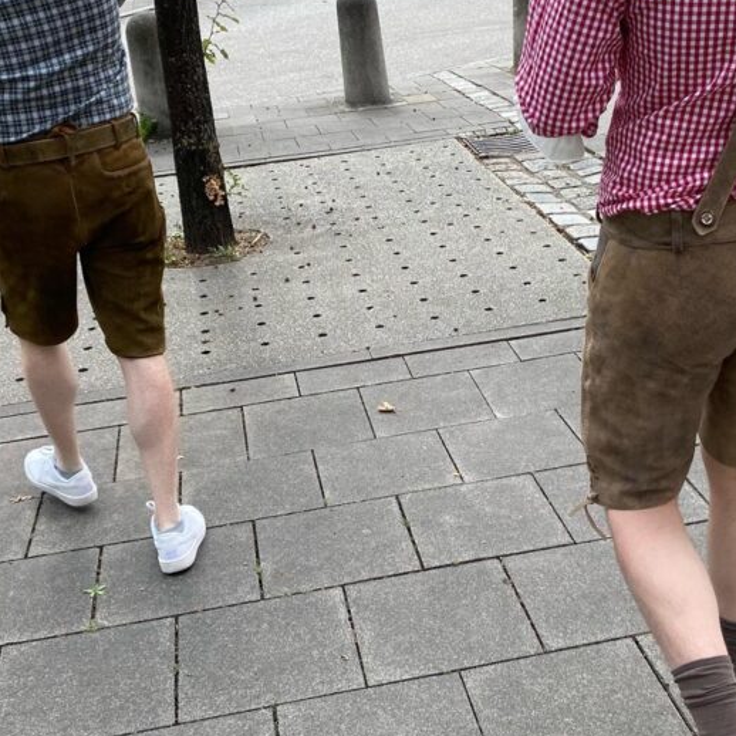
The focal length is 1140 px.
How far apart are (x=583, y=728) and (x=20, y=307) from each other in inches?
71.5

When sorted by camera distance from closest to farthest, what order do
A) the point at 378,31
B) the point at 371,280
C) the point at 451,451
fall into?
the point at 451,451, the point at 371,280, the point at 378,31

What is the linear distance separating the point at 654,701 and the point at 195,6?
417 centimetres

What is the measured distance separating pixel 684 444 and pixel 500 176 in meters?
4.91

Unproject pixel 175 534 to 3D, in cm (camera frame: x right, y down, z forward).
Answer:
(-52, 46, 314)

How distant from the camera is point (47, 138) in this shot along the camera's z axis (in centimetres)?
282

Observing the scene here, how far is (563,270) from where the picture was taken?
5163 mm

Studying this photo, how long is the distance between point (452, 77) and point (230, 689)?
813 centimetres

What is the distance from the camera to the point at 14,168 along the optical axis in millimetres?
2841

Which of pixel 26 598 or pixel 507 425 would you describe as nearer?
pixel 26 598

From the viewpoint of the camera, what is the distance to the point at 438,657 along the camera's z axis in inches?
106

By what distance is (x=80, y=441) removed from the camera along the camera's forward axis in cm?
398

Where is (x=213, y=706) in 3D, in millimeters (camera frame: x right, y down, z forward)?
(-348, 766, 2602)

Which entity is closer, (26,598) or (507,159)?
(26,598)

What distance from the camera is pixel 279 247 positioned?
19.2ft

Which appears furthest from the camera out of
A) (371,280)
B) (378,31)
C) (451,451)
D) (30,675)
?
(378,31)

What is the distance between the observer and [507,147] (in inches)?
292

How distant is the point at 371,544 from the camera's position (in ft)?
10.4

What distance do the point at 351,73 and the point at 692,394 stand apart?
7.50 meters

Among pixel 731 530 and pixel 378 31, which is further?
pixel 378 31

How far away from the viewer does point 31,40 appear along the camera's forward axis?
274 centimetres

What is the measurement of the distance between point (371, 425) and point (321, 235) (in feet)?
7.57

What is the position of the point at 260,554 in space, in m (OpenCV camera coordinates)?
(-0.30, 0.52, 3.18)
